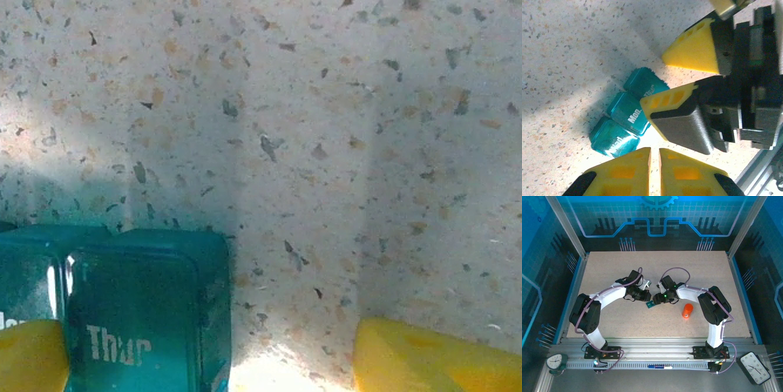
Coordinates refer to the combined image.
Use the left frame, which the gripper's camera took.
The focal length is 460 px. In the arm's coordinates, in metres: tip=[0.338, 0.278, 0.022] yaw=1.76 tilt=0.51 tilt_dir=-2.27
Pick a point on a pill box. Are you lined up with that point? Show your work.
Pill box: at (142, 337)
Spot straight below the gripper: (209, 342)
Offset right in the image ≈ -0.009 m
Offset up in the image ≈ 0.004 m
Image right, in the arm's axes = (cos(yaw), sin(yaw)) = (cos(1.76), sin(1.76)) = (-0.188, 0.982)
Image up, in the arm's axes = (-sin(yaw), cos(yaw)) = (-0.982, -0.188)
Move = offset right × image right + offset up × image up = -0.009 × (-0.188, 0.982) + 0.004 × (-0.982, -0.188) = (-0.002, -0.010) m
Target = tip + move = (0.338, 0.278) + (-0.002, -0.010) = (0.336, 0.268) m
Distance to move = √((-0.002)² + (-0.010)²) = 0.010 m
Lined up (within 0.02 m)? 0.010 < 0.02, so yes
